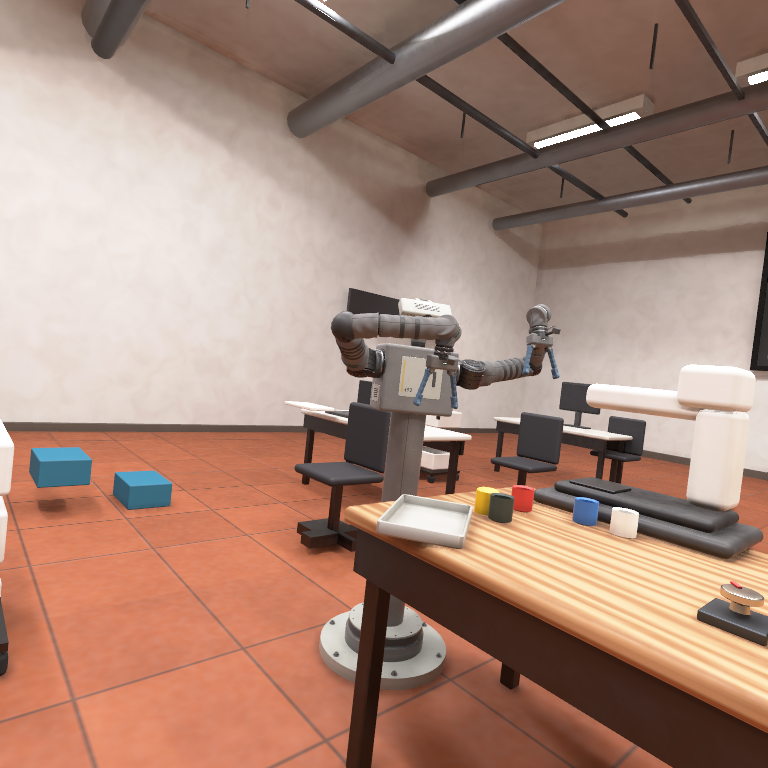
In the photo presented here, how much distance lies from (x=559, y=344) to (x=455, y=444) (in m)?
9.146

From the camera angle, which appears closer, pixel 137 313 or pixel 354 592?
pixel 354 592

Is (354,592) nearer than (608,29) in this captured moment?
Yes

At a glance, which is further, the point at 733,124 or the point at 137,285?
the point at 733,124

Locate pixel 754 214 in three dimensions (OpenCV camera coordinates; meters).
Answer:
(7.056, -3.228, 9.502)

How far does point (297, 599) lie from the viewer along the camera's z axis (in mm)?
2511

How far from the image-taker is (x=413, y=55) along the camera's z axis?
18.982ft

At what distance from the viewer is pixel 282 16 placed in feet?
20.656

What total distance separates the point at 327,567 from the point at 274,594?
469 millimetres

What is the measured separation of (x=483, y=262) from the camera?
37.756 ft

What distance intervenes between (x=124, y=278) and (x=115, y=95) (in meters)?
2.312

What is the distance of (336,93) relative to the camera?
688.9 cm

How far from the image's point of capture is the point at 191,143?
23.212 ft

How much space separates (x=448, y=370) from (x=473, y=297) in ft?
33.042

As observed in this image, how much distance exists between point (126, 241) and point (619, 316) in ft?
32.562

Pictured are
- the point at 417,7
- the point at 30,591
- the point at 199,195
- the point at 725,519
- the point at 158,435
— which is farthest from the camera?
the point at 199,195

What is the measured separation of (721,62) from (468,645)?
21.260 ft

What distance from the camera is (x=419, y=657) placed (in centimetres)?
203.3

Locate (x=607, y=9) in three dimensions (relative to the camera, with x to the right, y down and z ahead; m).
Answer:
(2.507, -4.201, 5.597)

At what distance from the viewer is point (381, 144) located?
927.7cm

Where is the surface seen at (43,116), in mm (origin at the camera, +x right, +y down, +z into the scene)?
(-4060, -3189, 5948)

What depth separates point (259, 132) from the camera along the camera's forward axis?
771.5 cm

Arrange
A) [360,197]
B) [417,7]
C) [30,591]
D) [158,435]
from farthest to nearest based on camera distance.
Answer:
[360,197], [158,435], [417,7], [30,591]
